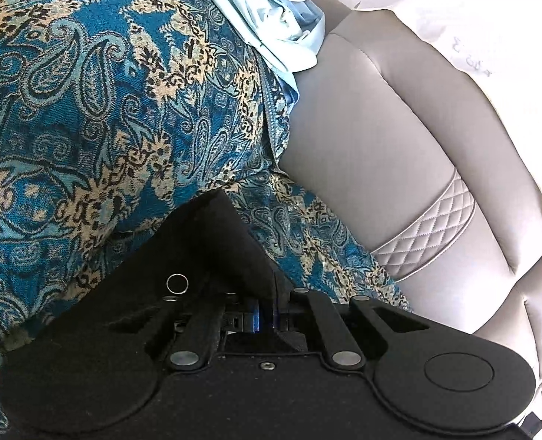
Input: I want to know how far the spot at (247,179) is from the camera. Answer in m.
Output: About 0.376 m.
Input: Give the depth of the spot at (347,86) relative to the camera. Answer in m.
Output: About 0.412 m.
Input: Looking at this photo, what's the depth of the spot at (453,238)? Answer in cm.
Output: About 43.0 cm.
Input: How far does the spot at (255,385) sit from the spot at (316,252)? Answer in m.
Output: About 0.338 m.
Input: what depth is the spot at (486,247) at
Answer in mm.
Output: About 437 mm.
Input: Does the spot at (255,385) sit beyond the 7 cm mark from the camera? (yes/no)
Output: No.
